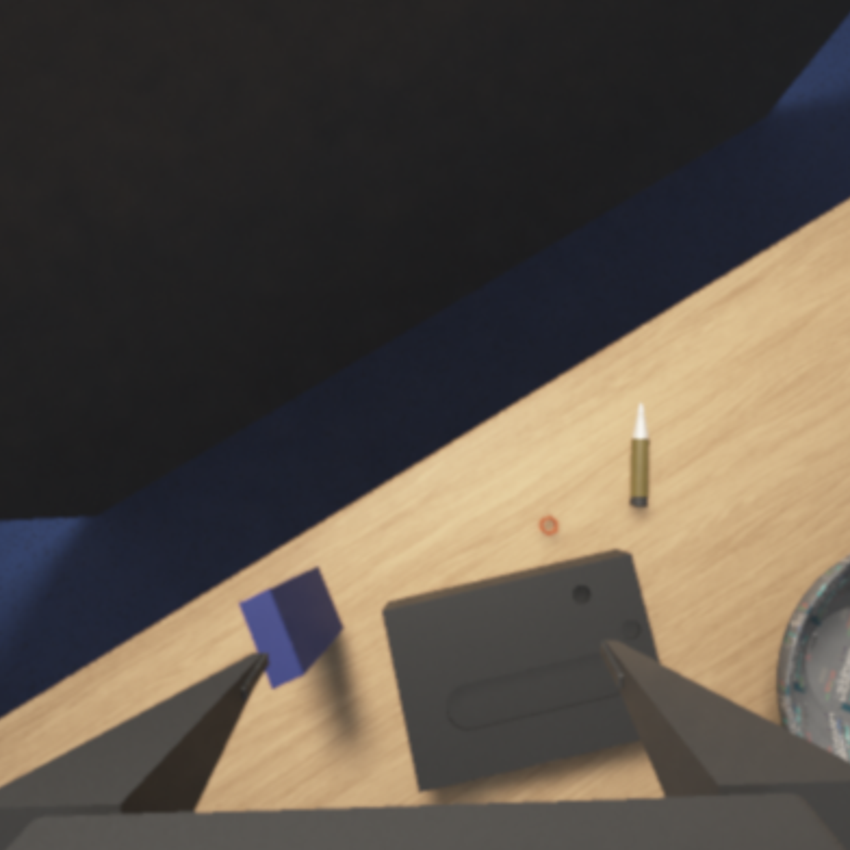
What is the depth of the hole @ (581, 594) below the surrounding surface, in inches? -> 0.4 inches
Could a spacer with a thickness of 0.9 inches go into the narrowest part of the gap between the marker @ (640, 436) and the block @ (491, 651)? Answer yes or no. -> Yes
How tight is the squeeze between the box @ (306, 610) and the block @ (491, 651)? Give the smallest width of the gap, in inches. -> 1.7 inches
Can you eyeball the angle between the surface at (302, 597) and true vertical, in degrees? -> 0 degrees
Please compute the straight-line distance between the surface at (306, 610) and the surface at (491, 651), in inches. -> 5.9 inches
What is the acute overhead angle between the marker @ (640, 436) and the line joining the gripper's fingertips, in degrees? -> 84 degrees
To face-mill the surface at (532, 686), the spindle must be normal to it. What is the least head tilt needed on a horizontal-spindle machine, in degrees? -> 90 degrees
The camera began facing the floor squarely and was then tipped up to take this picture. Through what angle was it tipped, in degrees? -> 9 degrees
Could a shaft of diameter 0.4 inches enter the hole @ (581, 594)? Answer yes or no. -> Yes
